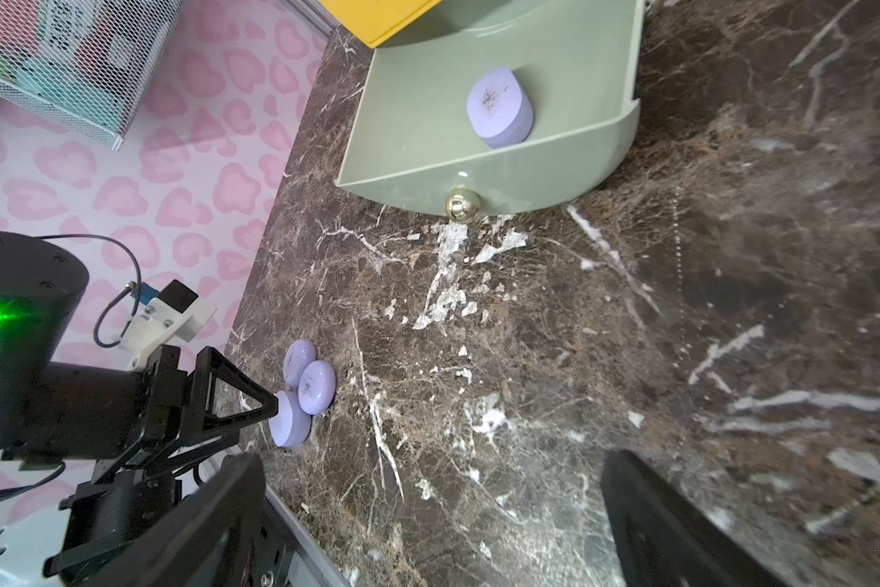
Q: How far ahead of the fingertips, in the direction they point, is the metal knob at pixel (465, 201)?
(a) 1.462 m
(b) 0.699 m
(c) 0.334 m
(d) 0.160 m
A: (d)
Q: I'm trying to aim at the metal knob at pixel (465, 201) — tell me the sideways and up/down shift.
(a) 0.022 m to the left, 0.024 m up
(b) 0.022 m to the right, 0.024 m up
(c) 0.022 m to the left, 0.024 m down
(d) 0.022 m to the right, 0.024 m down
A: (b)
